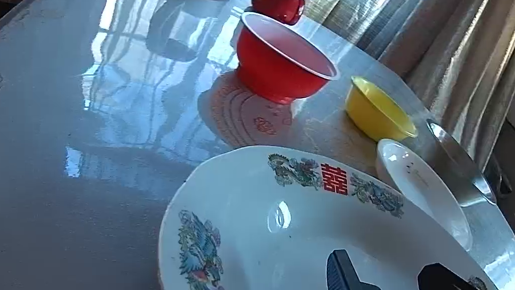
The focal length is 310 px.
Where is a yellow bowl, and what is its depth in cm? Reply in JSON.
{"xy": [376, 113], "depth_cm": 34.9}
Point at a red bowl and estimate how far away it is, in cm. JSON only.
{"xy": [281, 65], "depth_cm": 25.6}
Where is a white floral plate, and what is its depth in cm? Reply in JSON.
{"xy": [250, 231], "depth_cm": 14.4}
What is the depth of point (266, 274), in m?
0.14
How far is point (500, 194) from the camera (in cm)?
185.6
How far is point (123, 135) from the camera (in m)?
0.17
